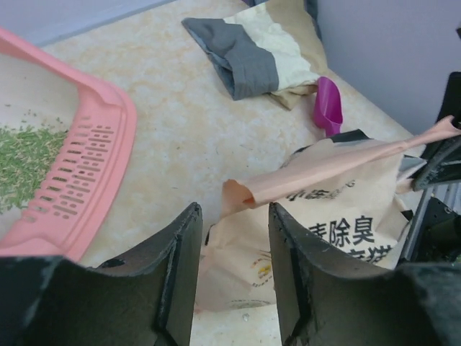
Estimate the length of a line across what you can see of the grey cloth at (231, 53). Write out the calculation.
Real size ≈ 9.3 cm
Endpoints: (214, 65), (251, 40)
Apparent size = sqrt((251 - 214)^2 + (65 - 40)^2) = 45 px
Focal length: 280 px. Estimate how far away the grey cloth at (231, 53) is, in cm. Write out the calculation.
Distance from the camera = focal length * real size / apparent size = 280 * 9.3 / 45 = 57.9 cm
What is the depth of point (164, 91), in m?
0.511
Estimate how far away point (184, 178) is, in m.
0.440
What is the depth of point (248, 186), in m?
0.168
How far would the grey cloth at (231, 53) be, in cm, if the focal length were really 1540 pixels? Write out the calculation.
Distance from the camera = focal length * real size / apparent size = 1540 * 9.3 / 45 = 318.3 cm
